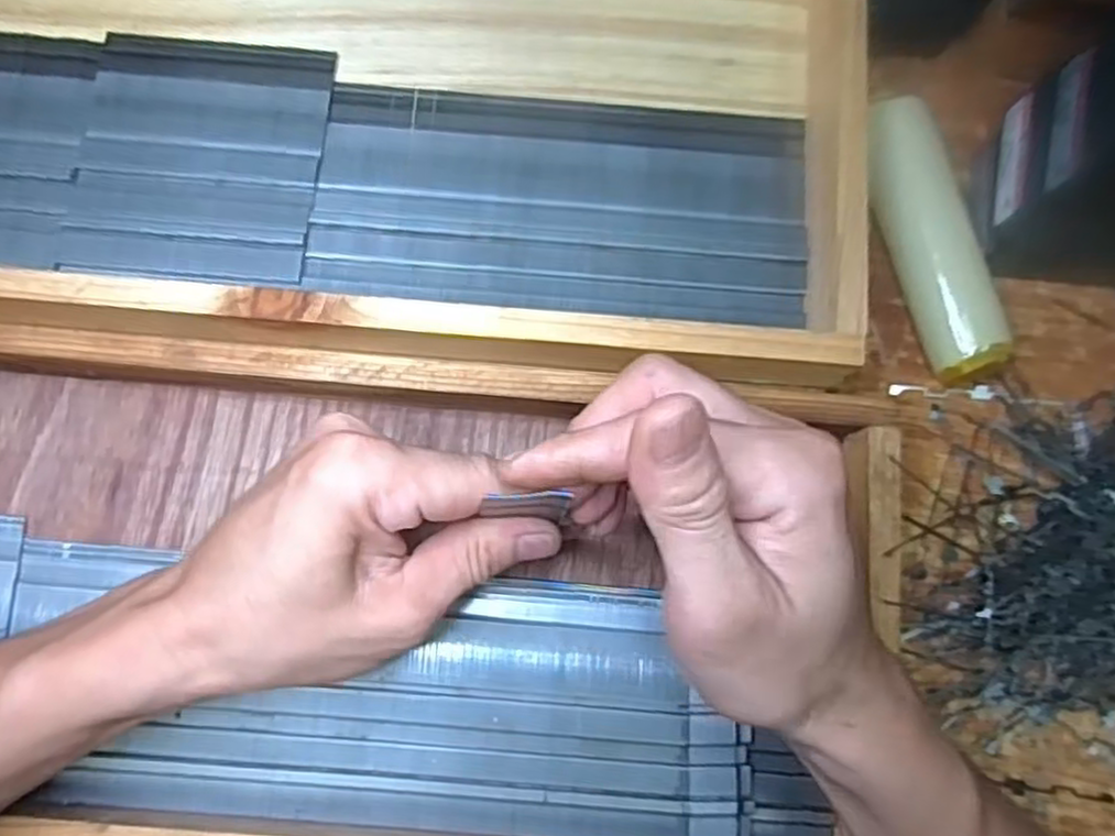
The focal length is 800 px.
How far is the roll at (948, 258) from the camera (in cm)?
35.2
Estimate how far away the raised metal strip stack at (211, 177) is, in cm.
32.7
